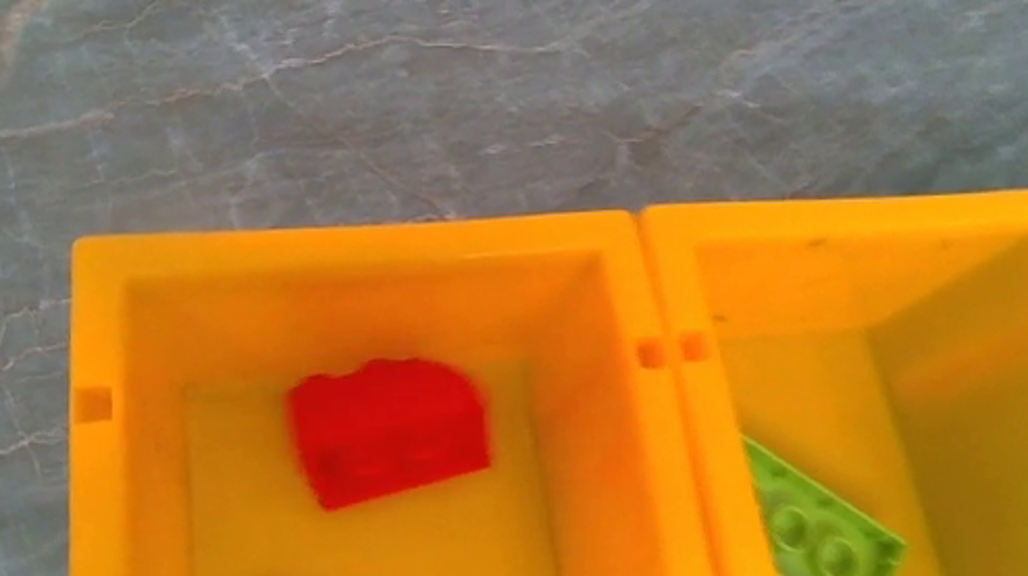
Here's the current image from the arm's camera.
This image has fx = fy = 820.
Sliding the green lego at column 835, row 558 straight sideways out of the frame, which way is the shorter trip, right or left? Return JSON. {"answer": "right"}
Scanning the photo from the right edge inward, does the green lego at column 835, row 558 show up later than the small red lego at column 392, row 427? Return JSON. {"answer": "no"}
